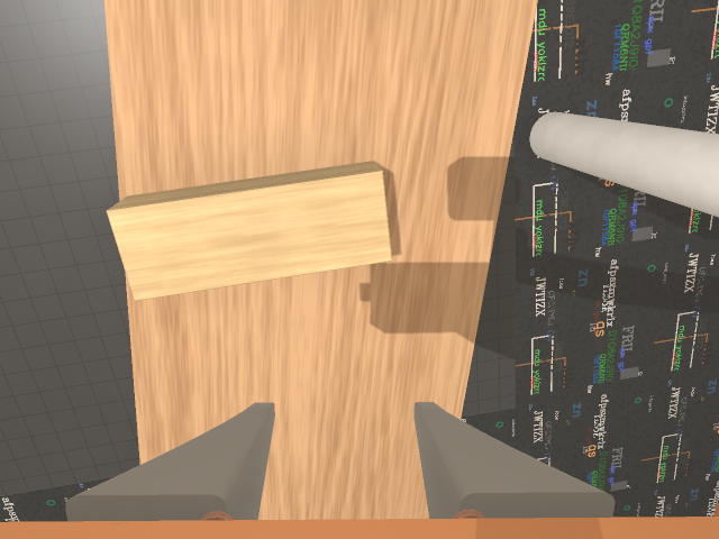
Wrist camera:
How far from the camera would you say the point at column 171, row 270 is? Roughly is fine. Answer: 12 in
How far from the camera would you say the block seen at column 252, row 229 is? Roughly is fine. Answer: 12 in
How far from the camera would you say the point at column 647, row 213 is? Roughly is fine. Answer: 42 in
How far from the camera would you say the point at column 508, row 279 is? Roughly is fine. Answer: 15 in
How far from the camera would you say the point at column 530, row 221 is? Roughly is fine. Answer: 41 in
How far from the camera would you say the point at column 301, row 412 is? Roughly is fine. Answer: 15 in
